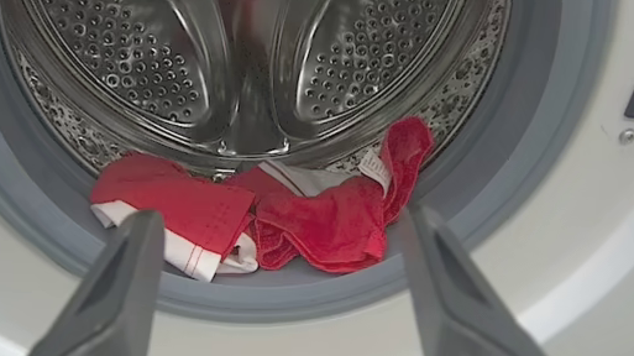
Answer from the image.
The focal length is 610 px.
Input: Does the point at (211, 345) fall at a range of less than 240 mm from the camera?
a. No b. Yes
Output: a
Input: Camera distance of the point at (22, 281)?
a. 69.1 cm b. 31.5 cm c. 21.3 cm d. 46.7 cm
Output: b
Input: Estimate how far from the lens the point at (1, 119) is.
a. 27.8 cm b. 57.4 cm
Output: a
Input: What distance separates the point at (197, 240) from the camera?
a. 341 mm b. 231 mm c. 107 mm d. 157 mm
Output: a
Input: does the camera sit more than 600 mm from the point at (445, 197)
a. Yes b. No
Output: b
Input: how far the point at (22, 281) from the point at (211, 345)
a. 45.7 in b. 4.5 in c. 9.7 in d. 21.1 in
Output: b
